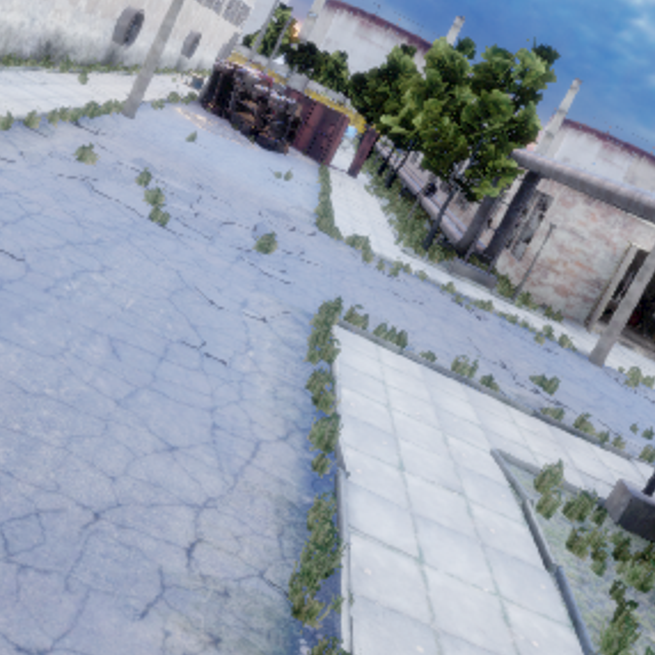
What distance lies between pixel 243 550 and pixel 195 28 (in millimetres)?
52151

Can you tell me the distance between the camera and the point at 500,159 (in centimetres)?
2693

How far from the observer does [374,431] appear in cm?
1148

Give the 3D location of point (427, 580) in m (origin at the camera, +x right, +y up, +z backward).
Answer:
(1.10, -2.66, -8.61)

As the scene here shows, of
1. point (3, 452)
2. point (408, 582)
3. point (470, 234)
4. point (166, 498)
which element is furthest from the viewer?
point (470, 234)

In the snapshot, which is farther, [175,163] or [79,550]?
[175,163]

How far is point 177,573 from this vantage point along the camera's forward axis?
6848mm

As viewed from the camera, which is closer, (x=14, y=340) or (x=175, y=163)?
(x=14, y=340)

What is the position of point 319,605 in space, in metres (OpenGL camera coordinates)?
(-0.06, -2.37, -7.01)

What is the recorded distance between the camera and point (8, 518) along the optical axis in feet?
21.2

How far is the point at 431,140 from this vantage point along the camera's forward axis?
2751 cm

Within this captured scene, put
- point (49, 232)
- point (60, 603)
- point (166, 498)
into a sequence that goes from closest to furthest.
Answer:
point (60, 603), point (166, 498), point (49, 232)

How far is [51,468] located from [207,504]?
1590 millimetres

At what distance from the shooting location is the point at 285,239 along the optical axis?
66.2 feet

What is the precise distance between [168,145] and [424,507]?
18.4 meters

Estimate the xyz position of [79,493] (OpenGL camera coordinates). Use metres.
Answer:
(-2.28, -1.45, -7.13)

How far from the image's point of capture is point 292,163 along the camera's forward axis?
35.8 m

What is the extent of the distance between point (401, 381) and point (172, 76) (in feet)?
136

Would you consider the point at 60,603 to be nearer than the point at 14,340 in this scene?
Yes

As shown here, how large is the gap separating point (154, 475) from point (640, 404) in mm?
18057

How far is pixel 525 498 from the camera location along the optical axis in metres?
11.6

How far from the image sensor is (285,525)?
822 centimetres

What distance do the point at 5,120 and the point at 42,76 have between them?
1021 centimetres
